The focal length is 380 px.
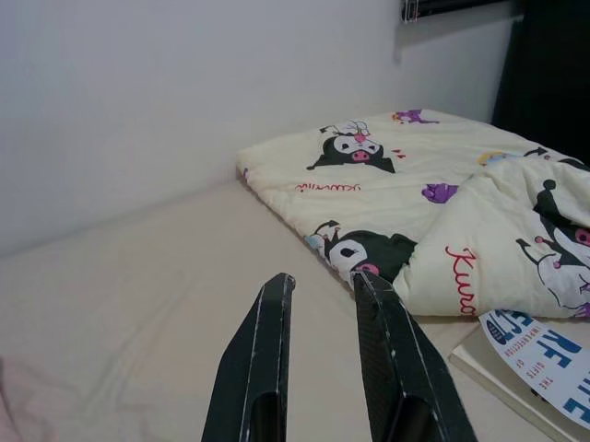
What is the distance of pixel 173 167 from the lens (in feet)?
2.975

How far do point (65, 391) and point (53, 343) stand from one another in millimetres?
105

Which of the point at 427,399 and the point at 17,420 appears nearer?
the point at 427,399

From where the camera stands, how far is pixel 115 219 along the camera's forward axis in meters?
0.883

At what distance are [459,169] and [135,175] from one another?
750 mm

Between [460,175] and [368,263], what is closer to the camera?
[368,263]

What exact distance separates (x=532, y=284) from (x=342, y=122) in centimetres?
65.9

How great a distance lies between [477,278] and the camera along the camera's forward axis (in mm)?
556

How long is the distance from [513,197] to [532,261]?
0.144 metres

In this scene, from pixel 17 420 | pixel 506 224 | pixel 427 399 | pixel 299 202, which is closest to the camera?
pixel 427 399

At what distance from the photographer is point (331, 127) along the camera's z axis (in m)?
1.030

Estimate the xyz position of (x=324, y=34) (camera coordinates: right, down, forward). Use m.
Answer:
(0.070, -0.472, 0.957)

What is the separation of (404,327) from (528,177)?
2.319 feet

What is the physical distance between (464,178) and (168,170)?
2.245 ft

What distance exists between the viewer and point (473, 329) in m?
0.576

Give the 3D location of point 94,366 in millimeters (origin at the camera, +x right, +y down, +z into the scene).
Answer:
(-299, 218, 560)

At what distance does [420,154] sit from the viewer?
3.115ft

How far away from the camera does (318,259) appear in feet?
2.399

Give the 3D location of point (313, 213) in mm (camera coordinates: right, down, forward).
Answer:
(36, -14, 778)

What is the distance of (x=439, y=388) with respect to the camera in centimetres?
6.8

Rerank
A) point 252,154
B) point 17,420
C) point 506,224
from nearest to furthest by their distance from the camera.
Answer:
point 17,420, point 506,224, point 252,154

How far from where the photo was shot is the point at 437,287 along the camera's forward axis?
0.557 metres

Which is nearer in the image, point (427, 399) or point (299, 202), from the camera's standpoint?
point (427, 399)
